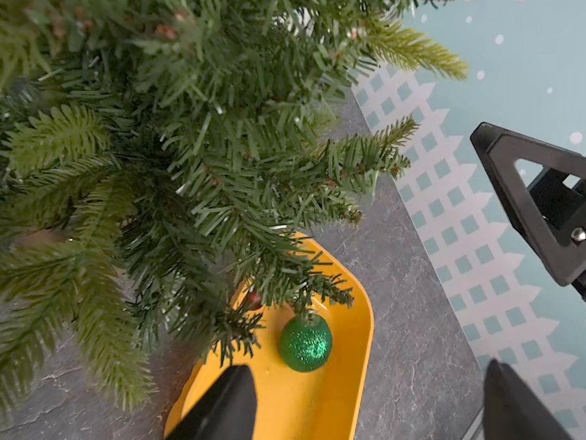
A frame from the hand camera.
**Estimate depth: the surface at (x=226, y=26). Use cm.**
That's 12.8cm.

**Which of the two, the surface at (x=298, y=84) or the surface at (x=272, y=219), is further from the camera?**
My answer is the surface at (x=272, y=219).

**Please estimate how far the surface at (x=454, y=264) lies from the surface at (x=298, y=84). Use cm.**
71.3cm or so.

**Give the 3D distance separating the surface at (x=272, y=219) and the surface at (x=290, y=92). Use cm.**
About 8.1cm apart.

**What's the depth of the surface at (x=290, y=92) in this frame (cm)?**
Somewhere near 13.0cm.

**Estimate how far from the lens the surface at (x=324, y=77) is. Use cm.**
I'd estimate 11.5cm.

